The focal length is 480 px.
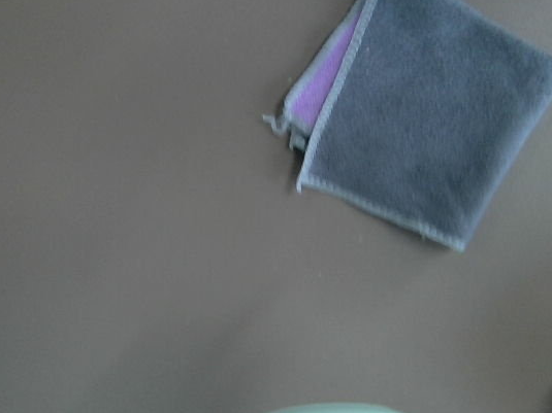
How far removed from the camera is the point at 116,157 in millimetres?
283

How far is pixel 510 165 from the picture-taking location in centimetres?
27.9

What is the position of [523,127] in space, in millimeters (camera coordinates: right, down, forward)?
(141, -45, 267)

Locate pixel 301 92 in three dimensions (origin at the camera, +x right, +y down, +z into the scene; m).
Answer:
(0.015, -0.066, 0.274)

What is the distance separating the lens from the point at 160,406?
0.284 meters

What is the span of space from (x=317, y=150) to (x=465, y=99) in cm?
9.0

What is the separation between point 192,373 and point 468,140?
210mm

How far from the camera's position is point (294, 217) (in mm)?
282

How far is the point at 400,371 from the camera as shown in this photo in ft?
0.925

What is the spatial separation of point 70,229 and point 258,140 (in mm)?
122

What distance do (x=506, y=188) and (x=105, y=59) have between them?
0.248 meters

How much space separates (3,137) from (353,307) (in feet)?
0.751

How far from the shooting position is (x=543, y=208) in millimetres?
279

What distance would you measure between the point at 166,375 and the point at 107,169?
0.415ft

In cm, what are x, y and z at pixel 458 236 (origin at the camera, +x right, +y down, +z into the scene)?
(10.3, 1.7, 26.8)

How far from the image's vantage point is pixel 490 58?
268 millimetres

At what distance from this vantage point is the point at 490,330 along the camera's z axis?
28.1 centimetres

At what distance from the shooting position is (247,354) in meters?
0.283
